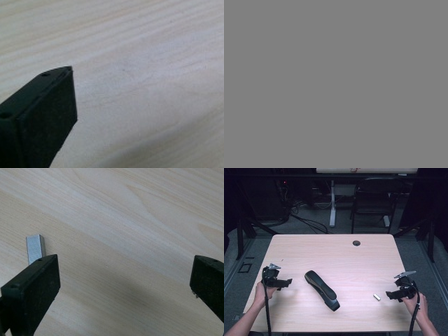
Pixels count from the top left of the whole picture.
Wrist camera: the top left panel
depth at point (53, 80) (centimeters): 9.0
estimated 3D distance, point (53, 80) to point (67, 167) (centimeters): 6.9
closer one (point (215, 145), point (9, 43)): point (215, 145)
